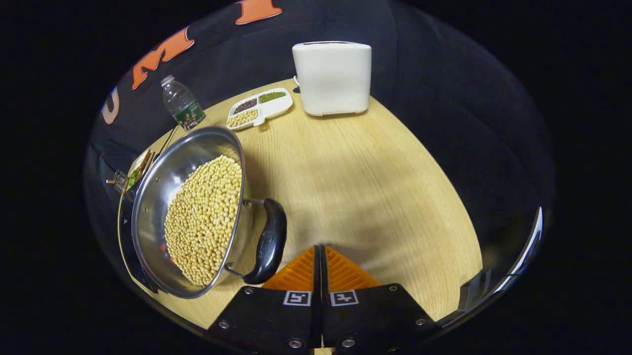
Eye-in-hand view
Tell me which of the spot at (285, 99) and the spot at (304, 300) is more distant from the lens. the spot at (285, 99)
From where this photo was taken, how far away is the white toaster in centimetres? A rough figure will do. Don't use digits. seventeen centimetres
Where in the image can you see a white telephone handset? not in this picture
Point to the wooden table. (370, 187)
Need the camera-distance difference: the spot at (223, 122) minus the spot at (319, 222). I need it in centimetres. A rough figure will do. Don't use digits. fourteen centimetres
